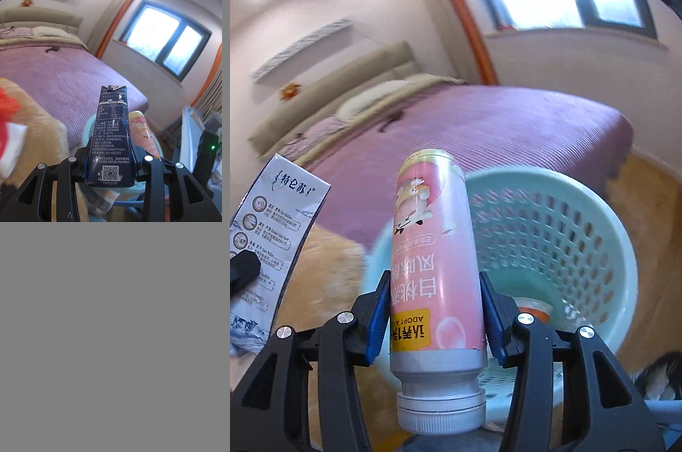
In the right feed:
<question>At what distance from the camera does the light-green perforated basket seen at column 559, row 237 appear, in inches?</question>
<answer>Looks like 10.1 in.</answer>
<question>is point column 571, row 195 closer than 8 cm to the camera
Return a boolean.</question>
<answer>False</answer>
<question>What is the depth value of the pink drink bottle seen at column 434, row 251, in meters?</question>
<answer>Maybe 0.101 m.</answer>
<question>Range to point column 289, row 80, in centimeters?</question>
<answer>I'd estimate 120.9 cm.</answer>
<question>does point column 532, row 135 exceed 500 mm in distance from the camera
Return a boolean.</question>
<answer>True</answer>
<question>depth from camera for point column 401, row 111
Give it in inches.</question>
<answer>52.9 in from the camera.</answer>
